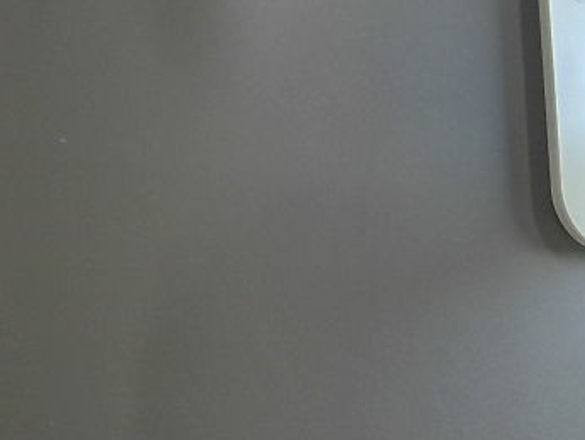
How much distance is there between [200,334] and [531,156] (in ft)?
0.73

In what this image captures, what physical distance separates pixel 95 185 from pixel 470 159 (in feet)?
0.68

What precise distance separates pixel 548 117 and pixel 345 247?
0.528 feet

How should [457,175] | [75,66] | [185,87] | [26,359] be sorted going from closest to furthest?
[26,359] < [75,66] < [185,87] < [457,175]

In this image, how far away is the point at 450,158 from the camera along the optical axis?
16.69 inches

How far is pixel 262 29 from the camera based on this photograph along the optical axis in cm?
38.2

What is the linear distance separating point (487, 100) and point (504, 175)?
4.3 centimetres

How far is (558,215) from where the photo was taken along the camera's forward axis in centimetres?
45.0

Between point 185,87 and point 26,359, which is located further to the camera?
point 185,87

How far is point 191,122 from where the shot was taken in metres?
0.36

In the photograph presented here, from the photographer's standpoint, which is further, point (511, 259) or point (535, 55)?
point (535, 55)

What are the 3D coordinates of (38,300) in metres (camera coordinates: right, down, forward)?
(-0.102, 0.032, 0.316)

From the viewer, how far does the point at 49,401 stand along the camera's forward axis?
0.31 metres

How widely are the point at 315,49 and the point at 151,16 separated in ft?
0.28

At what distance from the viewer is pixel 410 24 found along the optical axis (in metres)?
0.42

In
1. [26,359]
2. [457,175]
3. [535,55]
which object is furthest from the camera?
[535,55]

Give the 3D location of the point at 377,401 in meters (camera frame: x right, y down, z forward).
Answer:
(0.041, 0.087, 0.382)

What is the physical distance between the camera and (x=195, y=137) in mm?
357

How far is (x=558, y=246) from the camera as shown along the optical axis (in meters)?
0.45

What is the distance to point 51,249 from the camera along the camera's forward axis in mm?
322

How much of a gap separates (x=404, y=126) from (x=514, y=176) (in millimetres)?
77

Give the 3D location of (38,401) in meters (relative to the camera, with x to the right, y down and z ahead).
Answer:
(-0.100, 0.071, 0.311)
